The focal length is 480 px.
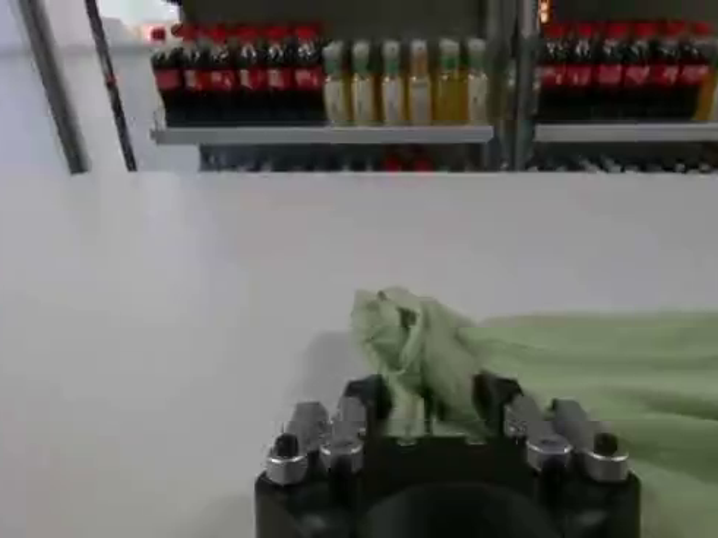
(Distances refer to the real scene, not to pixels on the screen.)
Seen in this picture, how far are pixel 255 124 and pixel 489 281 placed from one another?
42.03 inches

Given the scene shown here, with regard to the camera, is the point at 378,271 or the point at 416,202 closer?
the point at 378,271

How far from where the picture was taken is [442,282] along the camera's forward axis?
337 mm

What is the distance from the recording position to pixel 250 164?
1.48 m

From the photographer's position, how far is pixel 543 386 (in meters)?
0.22

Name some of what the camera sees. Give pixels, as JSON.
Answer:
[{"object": "shirt", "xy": [408, 336]}]

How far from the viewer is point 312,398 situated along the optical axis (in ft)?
0.78

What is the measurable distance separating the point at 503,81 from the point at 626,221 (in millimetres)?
841

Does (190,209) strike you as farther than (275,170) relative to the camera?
No

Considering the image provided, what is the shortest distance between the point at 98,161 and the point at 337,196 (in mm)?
1809

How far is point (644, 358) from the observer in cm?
24.3

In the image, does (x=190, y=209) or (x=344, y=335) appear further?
(x=190, y=209)

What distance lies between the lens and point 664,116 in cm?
120.3

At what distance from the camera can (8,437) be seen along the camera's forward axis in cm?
22.6

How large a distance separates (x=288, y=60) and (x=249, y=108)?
6.43 inches

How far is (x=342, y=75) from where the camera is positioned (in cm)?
122.4

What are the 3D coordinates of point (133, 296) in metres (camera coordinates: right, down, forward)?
(-0.152, 0.018, 0.340)

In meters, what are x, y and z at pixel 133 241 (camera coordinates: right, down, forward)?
(-0.190, -0.023, 0.428)
